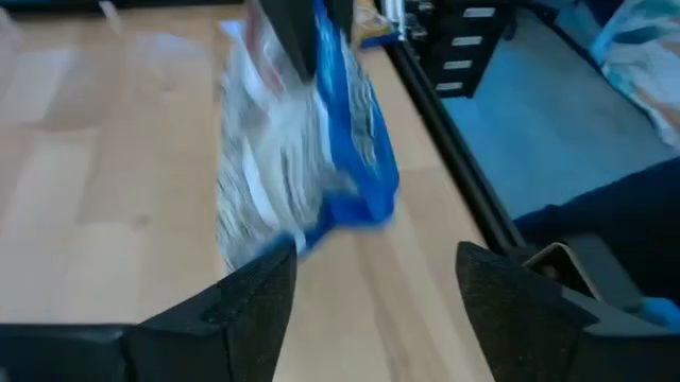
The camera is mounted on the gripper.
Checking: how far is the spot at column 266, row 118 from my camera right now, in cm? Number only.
13.7

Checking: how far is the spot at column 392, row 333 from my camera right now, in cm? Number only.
21.5

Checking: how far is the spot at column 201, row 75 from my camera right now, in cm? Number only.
34.5

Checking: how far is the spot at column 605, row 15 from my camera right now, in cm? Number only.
202.3

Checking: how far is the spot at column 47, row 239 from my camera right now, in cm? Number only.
23.3

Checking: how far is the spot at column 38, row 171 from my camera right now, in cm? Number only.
26.4

